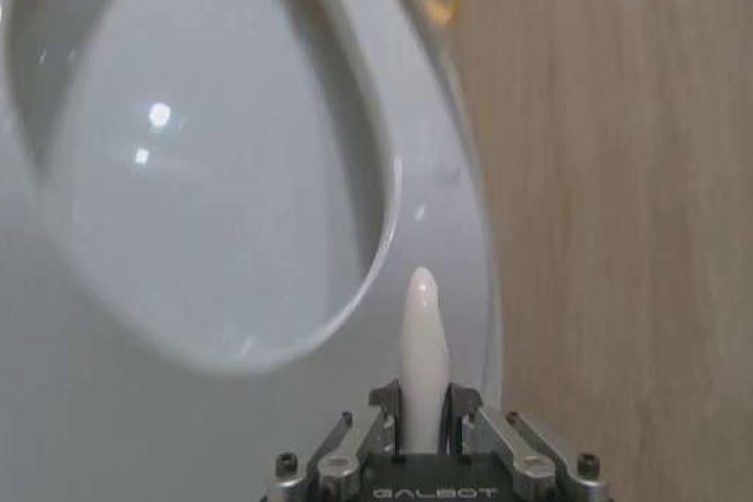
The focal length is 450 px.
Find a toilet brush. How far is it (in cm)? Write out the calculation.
Location: (422, 345)
Edges: (401, 359), (448, 359)
Span in pixels = 448 - 401 = 47 px
Real span ≈ 2.0 cm
Depth = focal length × real span / span in pixels = 450 × 2.0 / 47 = 19.1 cm
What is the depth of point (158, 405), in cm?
20.4
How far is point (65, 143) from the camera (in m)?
0.241
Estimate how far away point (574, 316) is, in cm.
64.1
